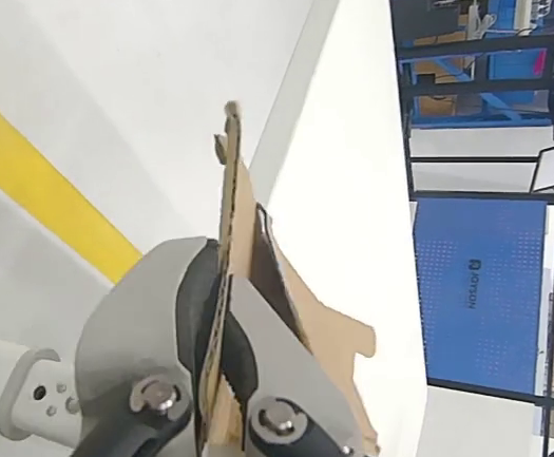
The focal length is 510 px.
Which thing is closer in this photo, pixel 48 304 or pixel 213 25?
pixel 48 304

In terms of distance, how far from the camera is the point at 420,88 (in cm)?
299.8

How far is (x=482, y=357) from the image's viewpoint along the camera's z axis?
3496 millimetres

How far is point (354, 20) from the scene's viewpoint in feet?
0.93

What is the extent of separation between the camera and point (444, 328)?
3.71 meters

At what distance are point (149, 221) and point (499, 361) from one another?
3.05 metres

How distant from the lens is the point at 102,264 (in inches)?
38.93

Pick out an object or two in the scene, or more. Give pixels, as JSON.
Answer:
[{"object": "cardboard", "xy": [237, 226]}]

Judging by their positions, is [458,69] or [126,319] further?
[458,69]

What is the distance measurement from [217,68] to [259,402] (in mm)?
1389

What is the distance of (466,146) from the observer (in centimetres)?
372.4

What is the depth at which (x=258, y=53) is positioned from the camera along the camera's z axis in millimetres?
1622

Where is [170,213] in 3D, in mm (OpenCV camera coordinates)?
(-255, -36, 1206)

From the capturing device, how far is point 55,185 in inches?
34.22

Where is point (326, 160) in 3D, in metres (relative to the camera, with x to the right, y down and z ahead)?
(0.024, -0.033, 0.256)

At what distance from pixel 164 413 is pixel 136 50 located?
1.10 m

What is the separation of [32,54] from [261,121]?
3.024 ft

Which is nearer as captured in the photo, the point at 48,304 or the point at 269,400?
the point at 269,400
